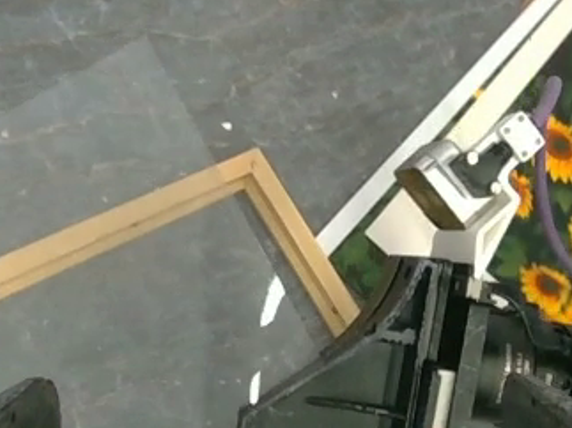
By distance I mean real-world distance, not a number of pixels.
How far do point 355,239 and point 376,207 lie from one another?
0.114 ft

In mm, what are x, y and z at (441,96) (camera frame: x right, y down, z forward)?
(132, -98, 661)

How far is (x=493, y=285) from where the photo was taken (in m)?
0.37

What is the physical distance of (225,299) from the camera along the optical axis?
527mm

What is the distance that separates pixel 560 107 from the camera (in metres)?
0.70

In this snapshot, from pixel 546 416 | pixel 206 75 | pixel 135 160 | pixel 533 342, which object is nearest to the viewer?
pixel 546 416

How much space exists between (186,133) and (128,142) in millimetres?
44

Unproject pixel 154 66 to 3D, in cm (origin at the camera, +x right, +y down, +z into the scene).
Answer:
(-9.7, -10.8, 58.4)

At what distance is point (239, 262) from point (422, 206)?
0.18 m

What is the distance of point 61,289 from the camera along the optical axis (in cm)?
49.3

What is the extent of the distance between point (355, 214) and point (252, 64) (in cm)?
14.3

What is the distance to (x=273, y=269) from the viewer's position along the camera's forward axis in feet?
1.80

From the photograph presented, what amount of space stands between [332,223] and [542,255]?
0.608ft

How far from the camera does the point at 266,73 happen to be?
613 mm

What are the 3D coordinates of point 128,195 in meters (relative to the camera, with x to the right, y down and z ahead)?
(-0.109, -0.012, 0.535)

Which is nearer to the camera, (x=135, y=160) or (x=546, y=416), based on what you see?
(x=546, y=416)

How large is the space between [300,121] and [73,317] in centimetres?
23.3

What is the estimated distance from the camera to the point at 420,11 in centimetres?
69.2

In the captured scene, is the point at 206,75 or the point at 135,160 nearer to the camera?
the point at 135,160

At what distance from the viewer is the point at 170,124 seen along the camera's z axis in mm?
568

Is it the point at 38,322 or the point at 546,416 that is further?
the point at 38,322

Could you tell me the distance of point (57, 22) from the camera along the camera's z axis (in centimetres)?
57.4

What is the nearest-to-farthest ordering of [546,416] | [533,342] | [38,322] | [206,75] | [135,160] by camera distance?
[546,416], [533,342], [38,322], [135,160], [206,75]
